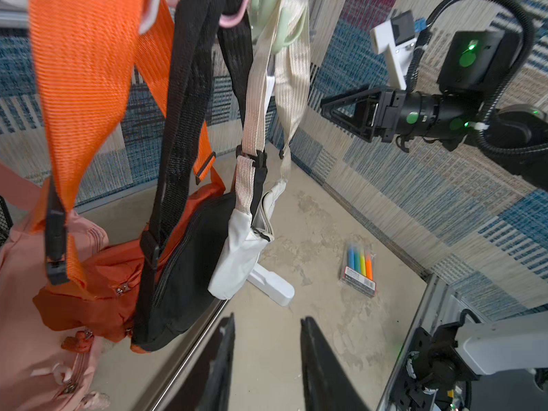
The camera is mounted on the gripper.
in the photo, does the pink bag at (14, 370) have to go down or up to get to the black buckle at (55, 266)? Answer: up
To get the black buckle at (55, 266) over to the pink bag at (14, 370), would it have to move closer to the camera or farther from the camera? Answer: farther
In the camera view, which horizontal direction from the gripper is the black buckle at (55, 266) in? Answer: left
